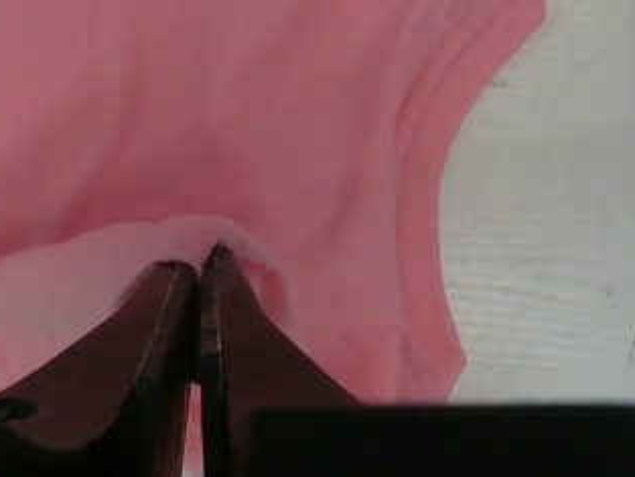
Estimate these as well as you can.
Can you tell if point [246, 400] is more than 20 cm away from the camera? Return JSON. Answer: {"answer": false}
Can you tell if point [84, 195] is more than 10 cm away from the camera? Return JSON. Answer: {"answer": true}
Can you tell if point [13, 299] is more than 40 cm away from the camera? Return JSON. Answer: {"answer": false}
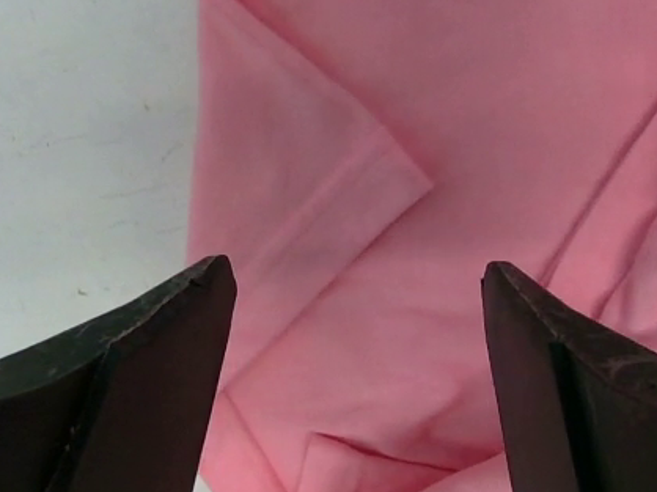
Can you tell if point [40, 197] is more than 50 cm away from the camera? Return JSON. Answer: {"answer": false}
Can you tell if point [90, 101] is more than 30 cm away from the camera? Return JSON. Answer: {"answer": false}
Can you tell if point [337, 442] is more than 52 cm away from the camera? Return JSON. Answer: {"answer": false}
